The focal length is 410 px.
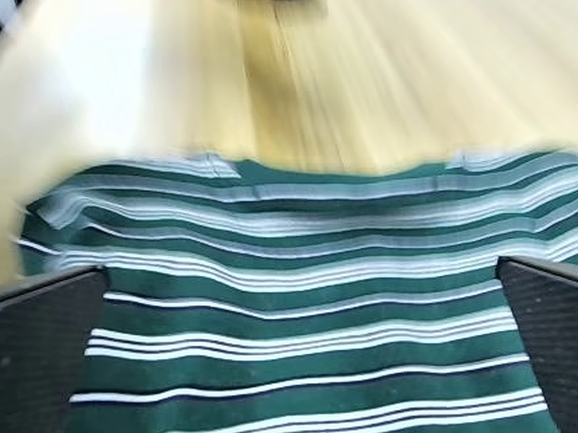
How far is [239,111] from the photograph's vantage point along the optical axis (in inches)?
10.74

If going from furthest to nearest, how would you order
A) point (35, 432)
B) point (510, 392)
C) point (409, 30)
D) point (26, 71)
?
point (409, 30) → point (26, 71) → point (510, 392) → point (35, 432)

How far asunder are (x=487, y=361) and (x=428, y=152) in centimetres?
13.8

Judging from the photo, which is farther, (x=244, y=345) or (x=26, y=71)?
(x=26, y=71)

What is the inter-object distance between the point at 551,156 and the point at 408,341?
0.15m

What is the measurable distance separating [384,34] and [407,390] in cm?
31.9

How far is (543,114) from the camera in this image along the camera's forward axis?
299 millimetres

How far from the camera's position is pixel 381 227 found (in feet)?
0.67

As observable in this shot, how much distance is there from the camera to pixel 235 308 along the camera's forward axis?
0.561 feet

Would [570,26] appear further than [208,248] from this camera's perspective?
Yes

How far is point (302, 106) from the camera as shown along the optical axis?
0.929 feet

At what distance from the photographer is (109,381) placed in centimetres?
14.8

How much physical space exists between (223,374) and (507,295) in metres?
0.10

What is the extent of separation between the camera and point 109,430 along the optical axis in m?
0.14

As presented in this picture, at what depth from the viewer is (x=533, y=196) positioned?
218 mm

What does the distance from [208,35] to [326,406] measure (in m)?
0.30

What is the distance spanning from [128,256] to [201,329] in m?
0.05

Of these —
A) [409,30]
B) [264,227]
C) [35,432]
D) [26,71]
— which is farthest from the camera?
[409,30]

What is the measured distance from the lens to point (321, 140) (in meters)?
0.26

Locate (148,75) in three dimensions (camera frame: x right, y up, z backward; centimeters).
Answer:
(-9.7, 9.8, -29.2)

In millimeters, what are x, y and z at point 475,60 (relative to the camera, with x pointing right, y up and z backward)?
(164, 137, -349)

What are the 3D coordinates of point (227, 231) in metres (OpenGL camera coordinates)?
(-0.029, -0.007, -0.196)

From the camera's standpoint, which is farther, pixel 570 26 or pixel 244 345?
pixel 570 26
